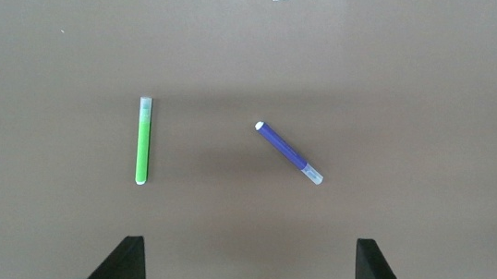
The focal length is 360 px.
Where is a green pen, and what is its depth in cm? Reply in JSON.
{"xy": [145, 102], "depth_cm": 51.1}
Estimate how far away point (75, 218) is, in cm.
55.0
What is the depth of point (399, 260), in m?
0.588
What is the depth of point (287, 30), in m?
0.498
